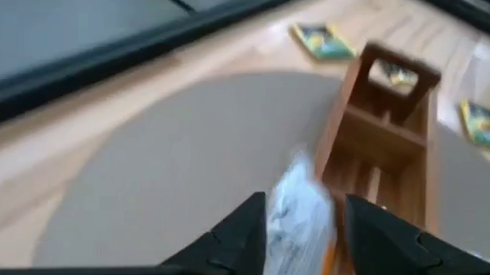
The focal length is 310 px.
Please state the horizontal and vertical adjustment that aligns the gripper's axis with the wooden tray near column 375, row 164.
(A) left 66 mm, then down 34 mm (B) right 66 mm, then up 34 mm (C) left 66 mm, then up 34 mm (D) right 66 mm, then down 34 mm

(D)

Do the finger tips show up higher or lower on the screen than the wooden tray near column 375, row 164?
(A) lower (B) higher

(A)

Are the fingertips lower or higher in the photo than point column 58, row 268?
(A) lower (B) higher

(B)

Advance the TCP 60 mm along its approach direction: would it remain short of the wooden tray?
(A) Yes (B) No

(A)

